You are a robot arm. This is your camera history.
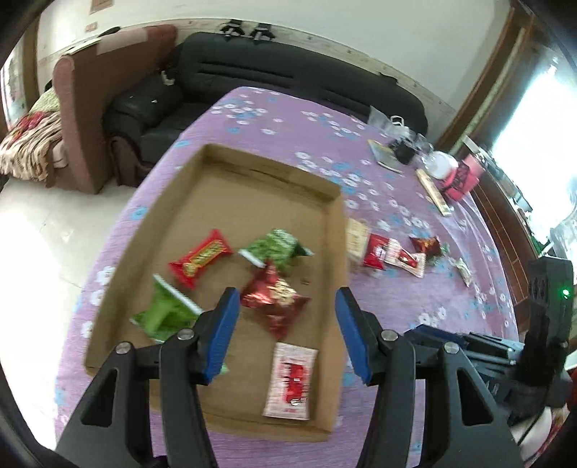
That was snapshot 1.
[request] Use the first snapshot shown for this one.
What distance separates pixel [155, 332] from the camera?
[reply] About 13.6 cm.
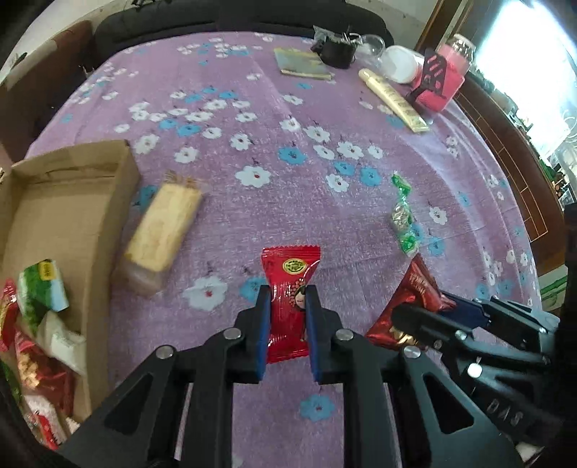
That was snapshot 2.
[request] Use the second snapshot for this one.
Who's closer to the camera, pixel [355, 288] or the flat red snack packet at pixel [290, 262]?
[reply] The flat red snack packet at pixel [290, 262].
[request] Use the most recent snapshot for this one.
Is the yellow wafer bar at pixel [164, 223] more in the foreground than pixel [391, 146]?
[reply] Yes.
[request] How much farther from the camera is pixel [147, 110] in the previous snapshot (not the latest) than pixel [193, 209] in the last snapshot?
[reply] 66.4 cm.
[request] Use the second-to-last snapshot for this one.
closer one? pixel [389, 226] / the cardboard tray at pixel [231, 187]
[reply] The cardboard tray at pixel [231, 187].
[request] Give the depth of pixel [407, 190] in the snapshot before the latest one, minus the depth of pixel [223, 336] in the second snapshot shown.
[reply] 36.1 cm.
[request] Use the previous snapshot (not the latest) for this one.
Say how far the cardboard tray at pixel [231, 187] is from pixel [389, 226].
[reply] About 25.5 cm.
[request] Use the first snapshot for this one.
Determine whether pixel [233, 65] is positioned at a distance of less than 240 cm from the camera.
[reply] Yes.
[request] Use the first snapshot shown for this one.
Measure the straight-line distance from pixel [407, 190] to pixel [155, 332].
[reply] About 50.9 cm.
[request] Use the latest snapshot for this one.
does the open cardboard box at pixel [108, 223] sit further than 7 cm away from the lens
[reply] Yes.
